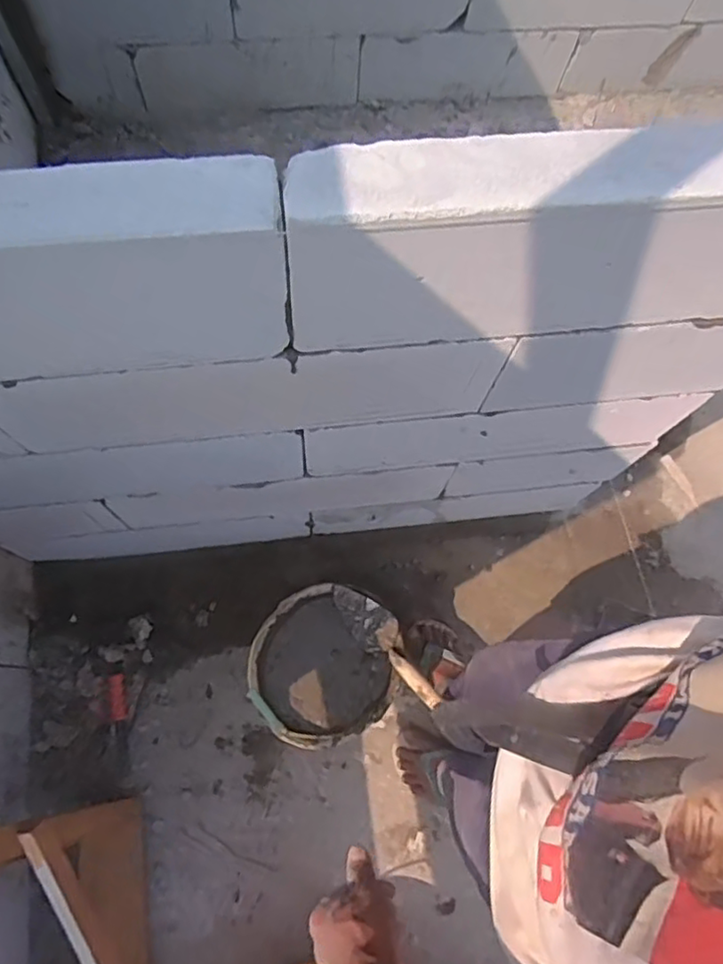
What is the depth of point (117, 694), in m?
1.25
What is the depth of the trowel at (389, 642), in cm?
118.4
